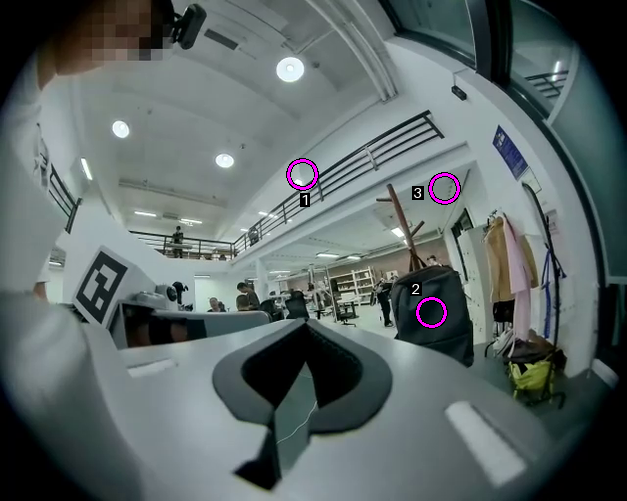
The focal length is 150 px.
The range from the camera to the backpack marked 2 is 0.44 m.
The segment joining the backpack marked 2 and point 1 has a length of 4.29 m.
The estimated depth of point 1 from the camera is 3.97 m.
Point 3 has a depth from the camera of 2.47 m.
